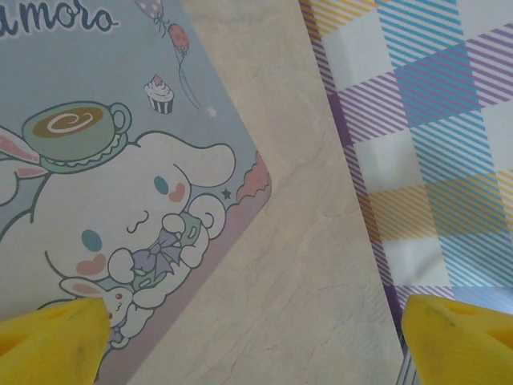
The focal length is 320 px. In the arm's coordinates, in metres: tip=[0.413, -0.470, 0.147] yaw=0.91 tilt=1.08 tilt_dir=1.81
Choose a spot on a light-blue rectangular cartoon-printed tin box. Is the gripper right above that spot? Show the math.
Light-blue rectangular cartoon-printed tin box: at (134, 176)
Spot straight below the gripper: (165, 308)
Error right in the image ≈ -0.020 m
Error up in the image ≈ 0.048 m
Image right, in the arm's axes = (cos(yaw), sin(yaw)) = (cos(0.91), sin(0.91)) = (0.614, 0.790)
Image up, in the arm's axes = (-sin(yaw), cos(yaw)) = (-0.790, 0.614)
Move = error right × image right + error up × image up = -0.020 × (0.614, 0.790) + 0.048 × (-0.790, 0.614) = (-0.050, 0.014) m
New position = tip + move = (0.413, -0.470) + (-0.050, 0.014) = (0.363, -0.456) m
Distance to move = √((-0.050)² + 0.014²) = 0.052 m
Lined up (within 0.02 m)? 0.052 ≥ 0.02, so no
